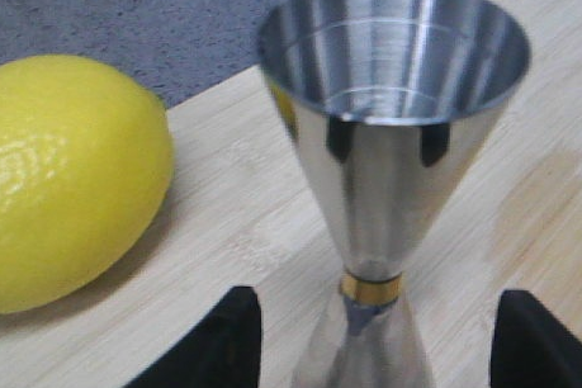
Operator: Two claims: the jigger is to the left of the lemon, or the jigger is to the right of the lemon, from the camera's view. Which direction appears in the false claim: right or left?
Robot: left
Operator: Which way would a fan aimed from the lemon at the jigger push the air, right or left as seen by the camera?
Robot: right
